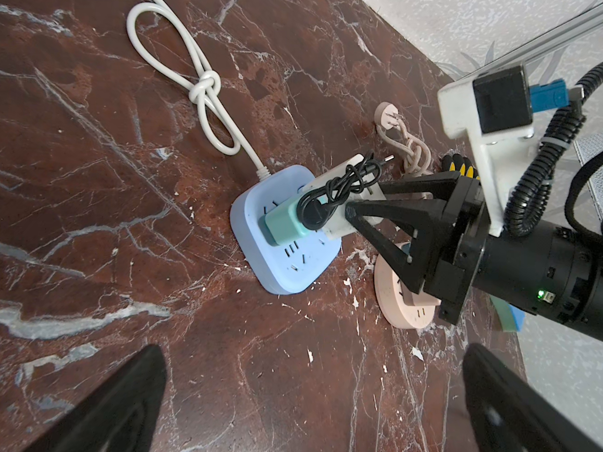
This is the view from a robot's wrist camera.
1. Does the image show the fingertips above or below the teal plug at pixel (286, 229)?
In the image, the fingertips are below the teal plug at pixel (286, 229).
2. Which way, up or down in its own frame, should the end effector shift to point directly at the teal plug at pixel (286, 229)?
It's down.
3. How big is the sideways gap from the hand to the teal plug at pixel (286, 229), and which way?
Something like 2.0 cm to the left.
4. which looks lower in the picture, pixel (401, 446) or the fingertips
In the picture, pixel (401, 446) appears lower than the fingertips.
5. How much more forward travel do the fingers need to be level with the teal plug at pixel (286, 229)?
About 13.3 cm.
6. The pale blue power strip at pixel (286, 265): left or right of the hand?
Pretty sure it's left.
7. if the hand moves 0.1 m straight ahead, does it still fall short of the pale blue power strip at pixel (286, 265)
Yes
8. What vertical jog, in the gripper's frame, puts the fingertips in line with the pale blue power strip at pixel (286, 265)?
Move the gripper 8.9 cm down.
